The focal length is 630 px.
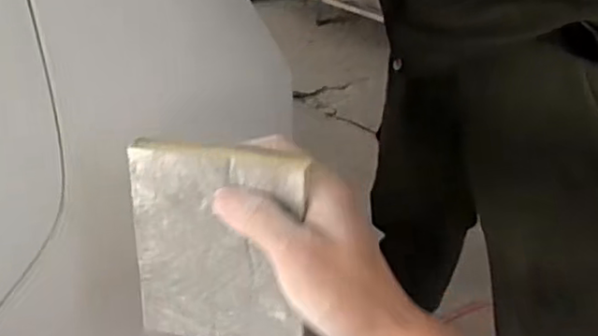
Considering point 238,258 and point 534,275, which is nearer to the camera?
point 238,258

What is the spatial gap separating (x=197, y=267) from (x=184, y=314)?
3.3 cm

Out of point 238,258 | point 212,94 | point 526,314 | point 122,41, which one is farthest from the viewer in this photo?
point 526,314

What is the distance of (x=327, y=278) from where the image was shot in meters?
0.306

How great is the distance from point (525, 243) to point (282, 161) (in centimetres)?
51.5

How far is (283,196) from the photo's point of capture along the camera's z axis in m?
0.320

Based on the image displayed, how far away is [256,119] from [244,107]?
0.017 m

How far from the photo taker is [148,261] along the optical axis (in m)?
0.361

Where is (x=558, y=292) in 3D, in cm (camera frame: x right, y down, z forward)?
(31.1, 15.0, 77.3)

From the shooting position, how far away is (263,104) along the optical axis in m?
0.610

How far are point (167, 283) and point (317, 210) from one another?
0.102 metres

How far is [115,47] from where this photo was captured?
534mm

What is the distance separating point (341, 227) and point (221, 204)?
0.203 ft

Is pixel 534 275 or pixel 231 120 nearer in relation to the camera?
pixel 231 120

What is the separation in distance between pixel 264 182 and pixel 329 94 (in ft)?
7.811

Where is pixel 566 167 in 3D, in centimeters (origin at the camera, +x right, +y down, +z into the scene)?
(28.2, -0.1, 67.6)

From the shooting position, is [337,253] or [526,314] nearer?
[337,253]

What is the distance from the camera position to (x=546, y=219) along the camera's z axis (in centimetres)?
71.7

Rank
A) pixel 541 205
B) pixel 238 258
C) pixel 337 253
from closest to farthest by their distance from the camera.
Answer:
pixel 337 253 → pixel 238 258 → pixel 541 205

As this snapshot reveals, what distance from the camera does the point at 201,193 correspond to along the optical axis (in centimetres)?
33.4

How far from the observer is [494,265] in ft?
2.666

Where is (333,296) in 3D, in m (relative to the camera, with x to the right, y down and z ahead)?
(0.016, 0.062, 0.307)

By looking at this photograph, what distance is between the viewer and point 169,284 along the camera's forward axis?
14.20 inches
